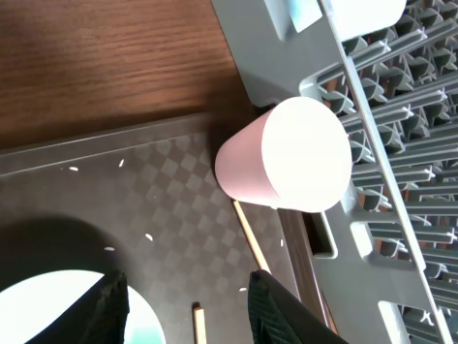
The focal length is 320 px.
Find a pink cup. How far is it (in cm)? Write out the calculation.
Position in the image: (283, 161)
Opposite edges: (277, 206), (293, 98)
Size in pixels = √((293 − 277)² + (206 − 98)²) = 109 px
Actual size ≈ 7.0 cm
Depth = focal length × actual size ÷ size in pixels = 320 × 7.0 ÷ 109 = 20.6 cm
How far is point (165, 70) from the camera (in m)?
0.27
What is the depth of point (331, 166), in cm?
21.5
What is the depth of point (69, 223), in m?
0.22
